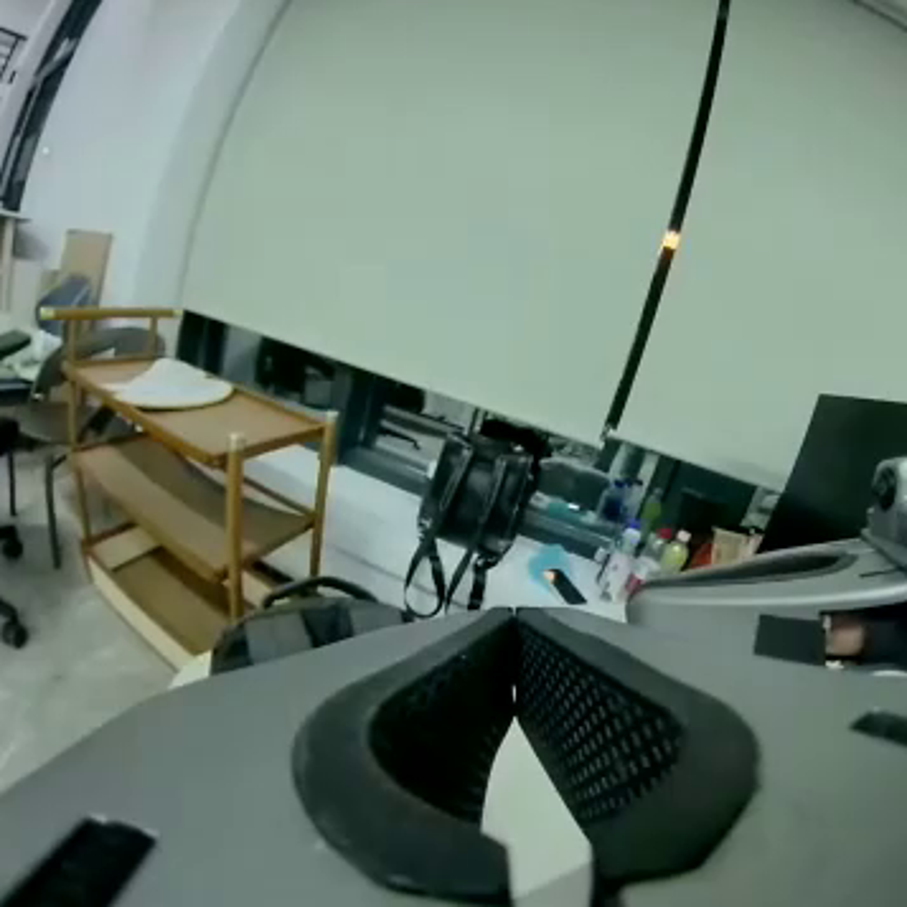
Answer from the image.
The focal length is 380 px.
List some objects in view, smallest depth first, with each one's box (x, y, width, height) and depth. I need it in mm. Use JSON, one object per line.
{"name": "black backpack", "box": [211, 577, 193, 99], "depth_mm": 378}
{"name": "white plate", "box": [114, 358, 120, 51], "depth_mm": 630}
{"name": "black backpack", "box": [404, 424, 137, 193], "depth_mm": 940}

